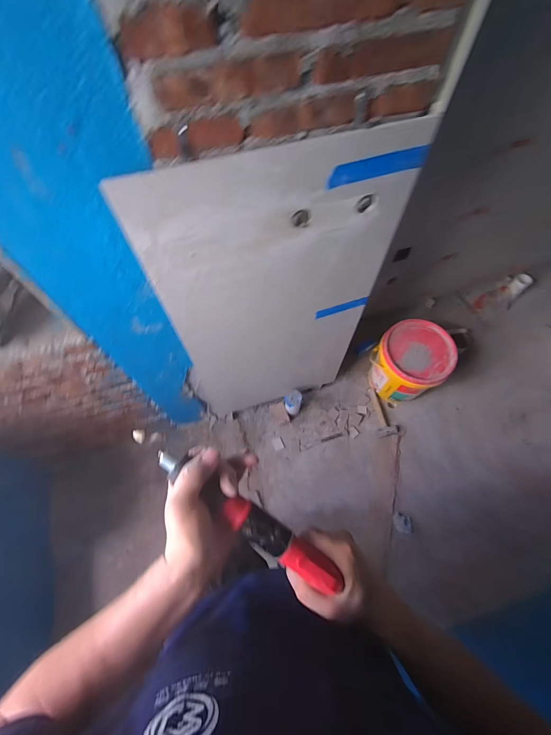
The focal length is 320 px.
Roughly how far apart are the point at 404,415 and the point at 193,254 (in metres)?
1.357

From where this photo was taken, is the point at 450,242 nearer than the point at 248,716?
No

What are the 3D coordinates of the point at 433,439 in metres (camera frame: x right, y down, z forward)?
(0.798, 0.365, 1.616)

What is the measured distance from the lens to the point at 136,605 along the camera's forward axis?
31.4 centimetres

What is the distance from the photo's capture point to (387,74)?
50.4cm

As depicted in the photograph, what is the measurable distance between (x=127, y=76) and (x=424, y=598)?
176.6 centimetres

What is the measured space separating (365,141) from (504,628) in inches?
63.08

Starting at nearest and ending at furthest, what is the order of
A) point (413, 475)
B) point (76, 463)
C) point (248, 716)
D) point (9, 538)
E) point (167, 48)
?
point (167, 48)
point (248, 716)
point (9, 538)
point (76, 463)
point (413, 475)

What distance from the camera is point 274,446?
157.1 cm

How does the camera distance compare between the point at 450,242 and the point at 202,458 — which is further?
the point at 450,242

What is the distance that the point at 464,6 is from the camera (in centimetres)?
45.2

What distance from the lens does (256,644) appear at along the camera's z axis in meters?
0.534

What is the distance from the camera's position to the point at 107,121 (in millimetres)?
453

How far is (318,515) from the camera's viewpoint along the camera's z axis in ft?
4.828

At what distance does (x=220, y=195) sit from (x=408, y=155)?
1.218 feet

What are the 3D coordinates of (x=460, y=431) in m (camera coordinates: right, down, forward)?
(0.957, 0.329, 1.652)

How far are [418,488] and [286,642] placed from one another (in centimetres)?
117.0

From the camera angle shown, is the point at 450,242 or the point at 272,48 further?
the point at 450,242

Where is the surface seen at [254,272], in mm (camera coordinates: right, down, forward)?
(-54, -242, 811)

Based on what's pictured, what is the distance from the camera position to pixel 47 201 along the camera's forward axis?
1.679ft

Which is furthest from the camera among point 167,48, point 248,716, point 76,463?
point 76,463

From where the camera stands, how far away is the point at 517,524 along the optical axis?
4.647 ft

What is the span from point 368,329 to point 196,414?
977 millimetres
